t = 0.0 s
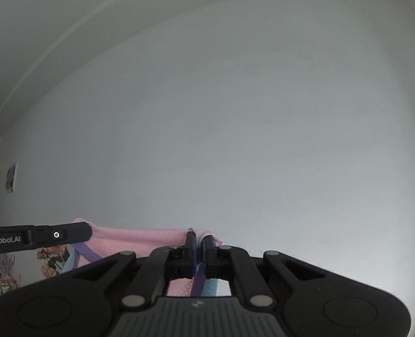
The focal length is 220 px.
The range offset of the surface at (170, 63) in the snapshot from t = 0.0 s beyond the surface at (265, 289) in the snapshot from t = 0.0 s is 971 millimeters.
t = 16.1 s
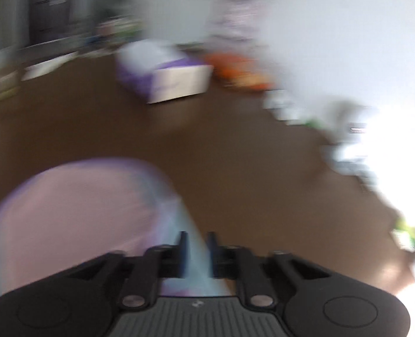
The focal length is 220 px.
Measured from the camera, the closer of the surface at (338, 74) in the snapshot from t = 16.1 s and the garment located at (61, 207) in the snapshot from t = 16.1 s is the garment located at (61, 207) in the snapshot from t = 16.1 s.
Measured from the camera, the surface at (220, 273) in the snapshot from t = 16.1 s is 94 millimeters away.
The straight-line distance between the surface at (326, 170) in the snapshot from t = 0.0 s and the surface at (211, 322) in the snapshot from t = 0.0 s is 718 millimeters.
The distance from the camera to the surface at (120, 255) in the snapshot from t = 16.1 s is 81 millimeters.
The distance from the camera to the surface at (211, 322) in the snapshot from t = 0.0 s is 46 millimeters.
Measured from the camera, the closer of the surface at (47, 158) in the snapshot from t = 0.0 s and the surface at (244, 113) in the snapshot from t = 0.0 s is the surface at (244, 113) in the snapshot from t = 0.0 s.
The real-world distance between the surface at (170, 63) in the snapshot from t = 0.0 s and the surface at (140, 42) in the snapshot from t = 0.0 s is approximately 408 millimeters.
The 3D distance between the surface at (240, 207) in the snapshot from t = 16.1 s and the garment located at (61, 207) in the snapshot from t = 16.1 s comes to 198 millimeters.
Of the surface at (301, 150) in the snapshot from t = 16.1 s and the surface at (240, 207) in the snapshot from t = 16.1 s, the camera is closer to the surface at (240, 207) in the snapshot from t = 16.1 s.
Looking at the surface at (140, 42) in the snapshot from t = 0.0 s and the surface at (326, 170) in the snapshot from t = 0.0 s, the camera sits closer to the surface at (326, 170) in the snapshot from t = 0.0 s.
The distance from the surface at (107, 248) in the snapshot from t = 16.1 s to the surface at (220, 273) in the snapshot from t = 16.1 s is 127 millimeters.
